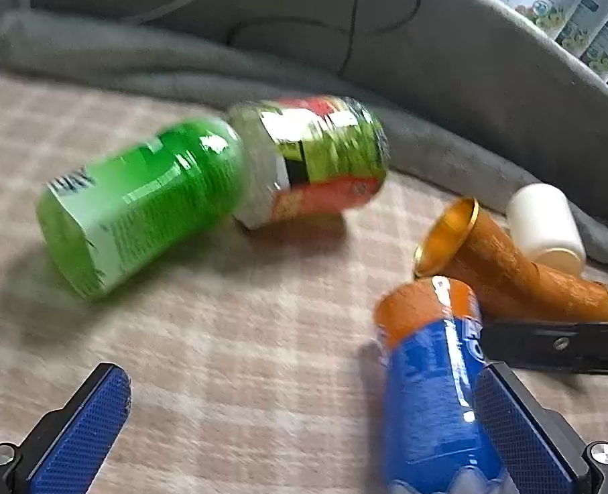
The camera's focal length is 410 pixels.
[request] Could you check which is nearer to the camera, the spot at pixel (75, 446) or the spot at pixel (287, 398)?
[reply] the spot at pixel (75, 446)
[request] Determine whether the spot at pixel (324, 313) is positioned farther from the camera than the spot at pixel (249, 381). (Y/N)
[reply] Y
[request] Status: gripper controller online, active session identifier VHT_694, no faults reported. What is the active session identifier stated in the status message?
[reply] VHT_694
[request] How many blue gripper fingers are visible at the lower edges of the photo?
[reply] Two
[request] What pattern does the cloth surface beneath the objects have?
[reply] A plaid pattern
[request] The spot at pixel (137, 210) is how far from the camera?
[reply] 0.178 m
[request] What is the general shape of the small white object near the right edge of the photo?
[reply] Cylindrical
